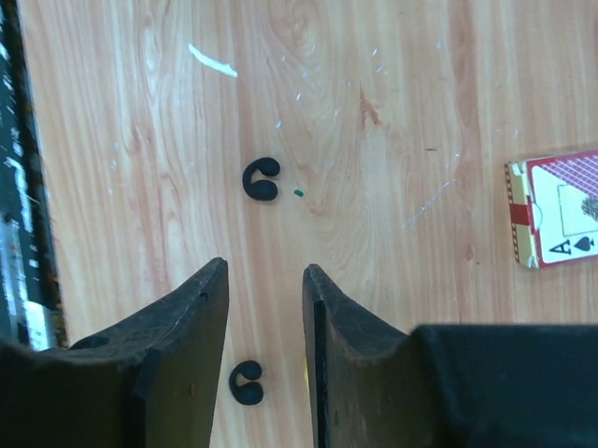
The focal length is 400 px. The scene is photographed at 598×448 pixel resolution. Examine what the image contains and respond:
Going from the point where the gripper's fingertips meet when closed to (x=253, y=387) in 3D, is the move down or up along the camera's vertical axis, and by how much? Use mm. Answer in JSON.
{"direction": "down", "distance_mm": 86}

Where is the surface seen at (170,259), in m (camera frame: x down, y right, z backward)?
(0.022, -0.081, -0.248)

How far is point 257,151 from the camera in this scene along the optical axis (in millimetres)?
247

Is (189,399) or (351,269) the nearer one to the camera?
(189,399)

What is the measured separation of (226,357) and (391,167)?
161 mm

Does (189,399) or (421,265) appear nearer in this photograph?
(189,399)

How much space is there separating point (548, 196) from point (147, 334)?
24.5 centimetres

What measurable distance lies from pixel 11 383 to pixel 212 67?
0.772 feet

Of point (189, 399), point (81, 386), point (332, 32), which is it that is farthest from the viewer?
point (332, 32)

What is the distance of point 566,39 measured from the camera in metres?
0.259

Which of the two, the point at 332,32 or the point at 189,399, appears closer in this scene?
the point at 189,399

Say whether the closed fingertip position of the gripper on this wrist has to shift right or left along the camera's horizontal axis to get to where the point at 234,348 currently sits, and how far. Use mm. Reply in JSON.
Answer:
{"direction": "left", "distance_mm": 28}

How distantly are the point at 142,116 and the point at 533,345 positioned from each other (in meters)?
0.247

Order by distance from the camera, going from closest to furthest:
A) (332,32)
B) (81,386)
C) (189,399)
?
1. (81,386)
2. (189,399)
3. (332,32)

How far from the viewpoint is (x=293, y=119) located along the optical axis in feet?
0.812

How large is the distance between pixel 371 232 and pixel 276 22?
0.142 meters

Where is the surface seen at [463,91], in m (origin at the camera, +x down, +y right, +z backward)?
(-0.083, 0.103, -0.255)

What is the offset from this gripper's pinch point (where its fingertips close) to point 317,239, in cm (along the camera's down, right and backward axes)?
(-0.7, 2.4, -10.6)

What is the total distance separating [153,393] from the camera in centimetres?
6.1

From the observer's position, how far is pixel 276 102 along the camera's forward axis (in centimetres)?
24.6

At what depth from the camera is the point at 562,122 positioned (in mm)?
263

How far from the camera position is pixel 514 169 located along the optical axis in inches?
9.66

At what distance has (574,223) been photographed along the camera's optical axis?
0.247 meters

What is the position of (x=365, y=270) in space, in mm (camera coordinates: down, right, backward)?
(29, 42, -259)

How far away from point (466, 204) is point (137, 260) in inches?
8.33

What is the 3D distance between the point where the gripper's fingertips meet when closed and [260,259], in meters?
0.105

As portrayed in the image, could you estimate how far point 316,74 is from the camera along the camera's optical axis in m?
0.246
